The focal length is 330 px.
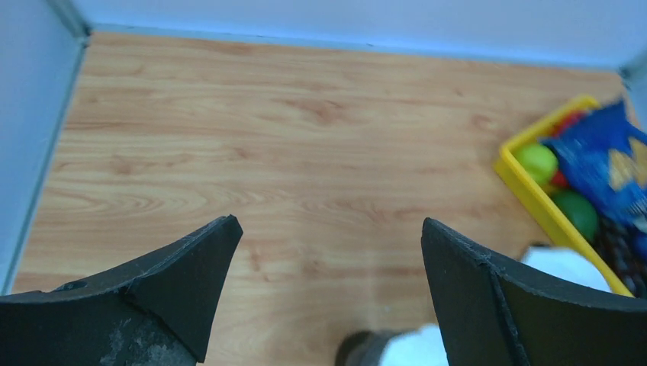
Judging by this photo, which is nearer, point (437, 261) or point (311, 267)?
point (437, 261)

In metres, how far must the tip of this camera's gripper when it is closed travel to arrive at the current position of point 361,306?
0.379

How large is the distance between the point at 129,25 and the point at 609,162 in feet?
2.852

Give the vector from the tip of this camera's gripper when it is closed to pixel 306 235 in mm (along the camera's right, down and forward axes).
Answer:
(-35, 61, 368)

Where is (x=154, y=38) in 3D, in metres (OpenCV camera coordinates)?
(-0.331, -0.279, 0.618)

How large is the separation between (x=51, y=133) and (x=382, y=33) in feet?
2.024

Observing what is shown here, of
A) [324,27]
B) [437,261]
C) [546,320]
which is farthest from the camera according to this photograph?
[324,27]

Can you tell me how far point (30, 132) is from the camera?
0.513m

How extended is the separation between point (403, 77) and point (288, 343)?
20.54 inches

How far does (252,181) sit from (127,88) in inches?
11.13

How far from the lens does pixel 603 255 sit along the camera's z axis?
1.715 ft

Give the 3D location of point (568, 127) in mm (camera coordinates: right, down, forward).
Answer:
(402, -98, 551)

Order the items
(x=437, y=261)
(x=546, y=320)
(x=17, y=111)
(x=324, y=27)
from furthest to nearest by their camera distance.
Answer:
(x=324, y=27) > (x=17, y=111) > (x=437, y=261) > (x=546, y=320)

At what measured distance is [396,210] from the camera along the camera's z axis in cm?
55.2

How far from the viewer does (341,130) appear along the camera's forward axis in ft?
1.951

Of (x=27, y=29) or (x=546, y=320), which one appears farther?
(x=27, y=29)

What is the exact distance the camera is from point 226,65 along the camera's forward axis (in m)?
0.616

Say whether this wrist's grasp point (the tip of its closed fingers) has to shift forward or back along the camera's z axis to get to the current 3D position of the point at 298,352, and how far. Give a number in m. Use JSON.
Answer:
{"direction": "forward", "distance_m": 0.307}

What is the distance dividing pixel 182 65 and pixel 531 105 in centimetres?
69.2

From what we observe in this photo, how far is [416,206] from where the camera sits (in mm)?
559

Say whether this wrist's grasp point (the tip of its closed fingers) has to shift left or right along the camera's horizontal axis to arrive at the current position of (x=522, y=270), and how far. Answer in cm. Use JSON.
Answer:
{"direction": "right", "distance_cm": 5.4}

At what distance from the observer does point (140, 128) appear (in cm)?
54.8

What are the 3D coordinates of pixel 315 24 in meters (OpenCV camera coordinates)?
(-0.027, -0.316, 0.640)

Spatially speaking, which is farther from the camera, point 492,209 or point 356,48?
point 356,48

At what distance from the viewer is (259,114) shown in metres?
0.585

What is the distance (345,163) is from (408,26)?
31.4cm

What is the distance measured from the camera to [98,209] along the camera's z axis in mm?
492
